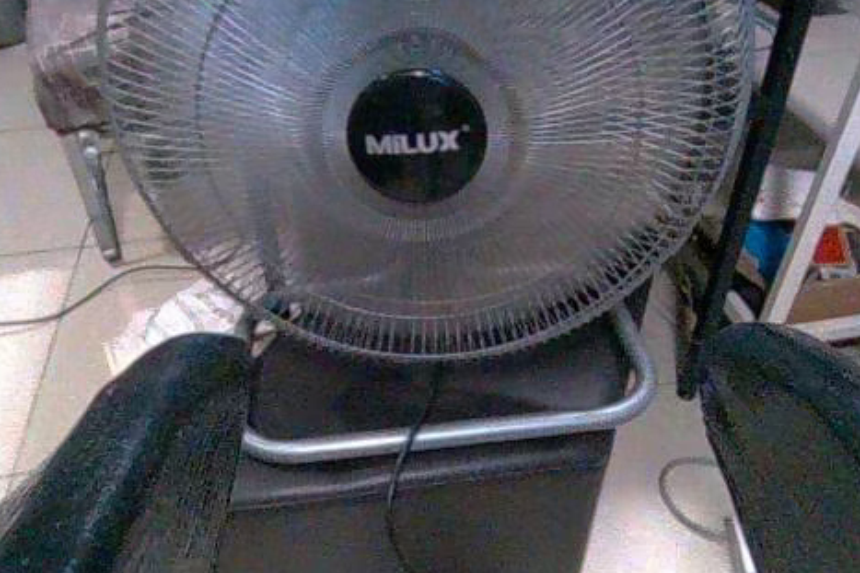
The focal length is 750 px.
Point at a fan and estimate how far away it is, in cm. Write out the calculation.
Pixel: (430, 91)
Edges: (109, 105), (744, 105)
Size in pixels = 744 - 109 = 635 px
Physical size ≈ 42.5 cm
Distance from the camera = focal length · physical size / size in pixels = 750 · 42.5 / 635 = 50.2 cm
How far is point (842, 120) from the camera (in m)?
0.815
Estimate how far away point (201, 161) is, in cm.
52.9
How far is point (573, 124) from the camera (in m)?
0.497
